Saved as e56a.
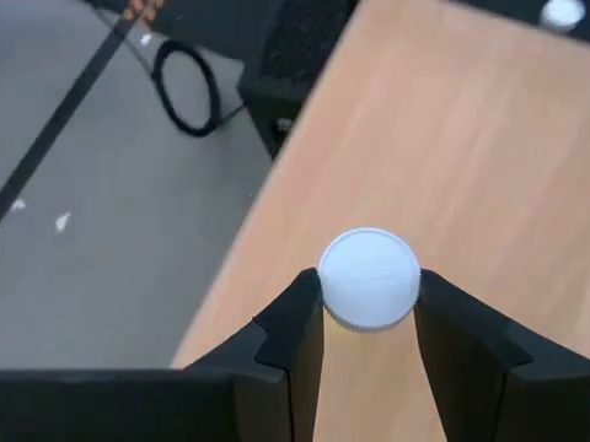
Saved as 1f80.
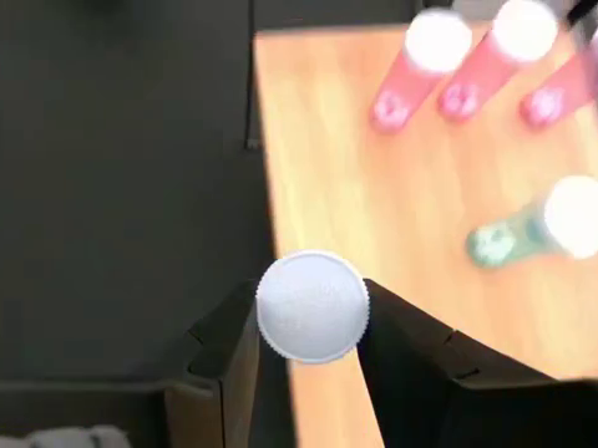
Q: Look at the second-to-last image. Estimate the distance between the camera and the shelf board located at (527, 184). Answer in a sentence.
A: I'd estimate 162 mm.
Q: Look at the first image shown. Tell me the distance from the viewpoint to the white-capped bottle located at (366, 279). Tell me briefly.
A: Around 97 mm.
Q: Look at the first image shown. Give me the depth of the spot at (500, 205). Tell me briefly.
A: About 161 mm.
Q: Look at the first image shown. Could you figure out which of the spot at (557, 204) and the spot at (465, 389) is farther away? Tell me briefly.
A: Looks like the spot at (557, 204).
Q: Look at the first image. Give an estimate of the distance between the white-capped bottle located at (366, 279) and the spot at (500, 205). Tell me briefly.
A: Close to 97 mm.
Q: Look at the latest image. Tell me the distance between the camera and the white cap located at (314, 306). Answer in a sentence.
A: It's about 103 mm away.
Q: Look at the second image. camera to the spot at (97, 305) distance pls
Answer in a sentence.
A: I'd estimate 323 mm.
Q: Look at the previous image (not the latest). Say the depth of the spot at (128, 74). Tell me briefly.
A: 1418 mm from the camera.
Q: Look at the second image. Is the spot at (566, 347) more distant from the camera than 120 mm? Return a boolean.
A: True
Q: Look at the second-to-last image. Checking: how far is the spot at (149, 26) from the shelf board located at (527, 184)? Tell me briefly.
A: Approximately 1583 mm.
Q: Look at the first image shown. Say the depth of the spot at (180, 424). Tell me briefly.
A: Approximately 37 mm.
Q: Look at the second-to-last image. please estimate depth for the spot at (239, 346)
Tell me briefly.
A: Around 67 mm.
